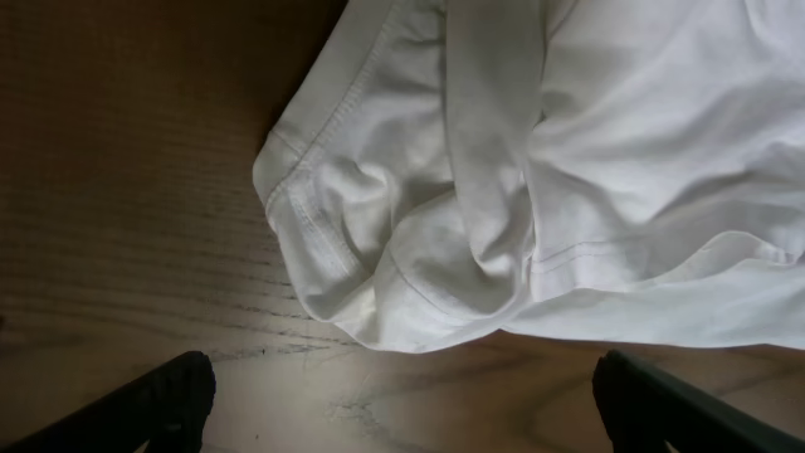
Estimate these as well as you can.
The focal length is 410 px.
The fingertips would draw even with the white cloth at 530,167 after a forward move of 0.10 metres.
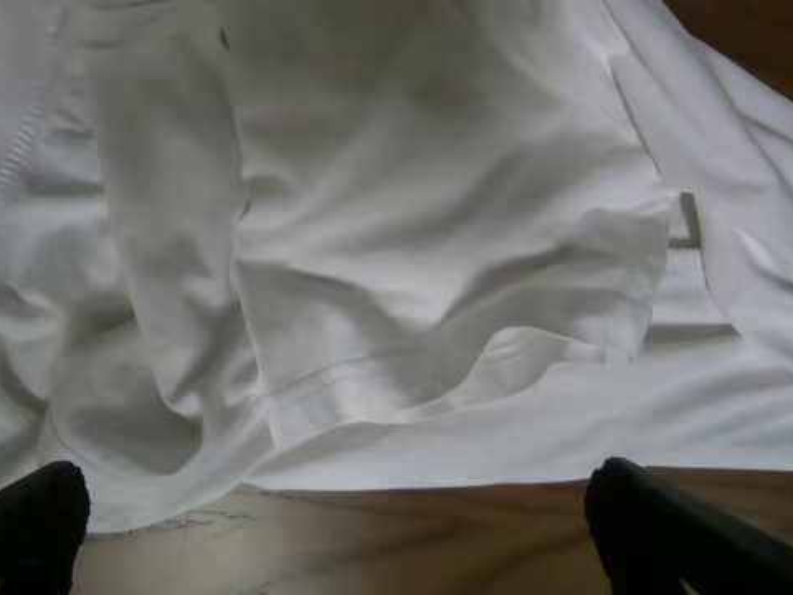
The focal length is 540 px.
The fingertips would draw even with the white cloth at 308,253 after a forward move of 0.12 metres.
